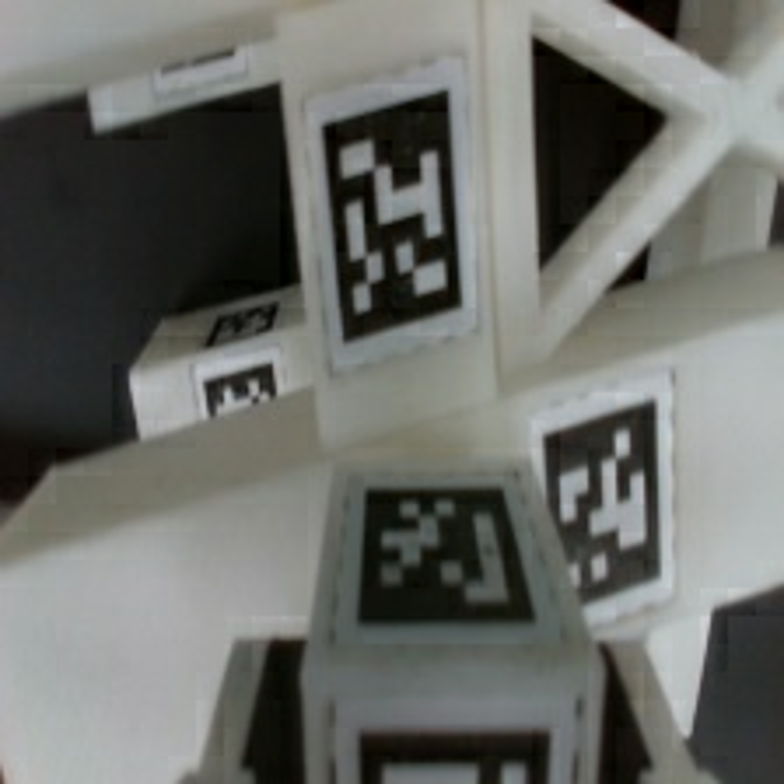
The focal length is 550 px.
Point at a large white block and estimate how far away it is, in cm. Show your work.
Pixel: (449, 638)
Edge pixels: (313, 623), (582, 623)
Span in the image = 582 − 313 = 269 px
Actual span ≈ 3.0 cm
Depth = focal length × actual span ÷ span in the image = 550 × 3.0 ÷ 269 = 6.1 cm
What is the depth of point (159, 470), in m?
0.103
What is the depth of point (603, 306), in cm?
11.3
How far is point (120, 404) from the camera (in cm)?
18.8
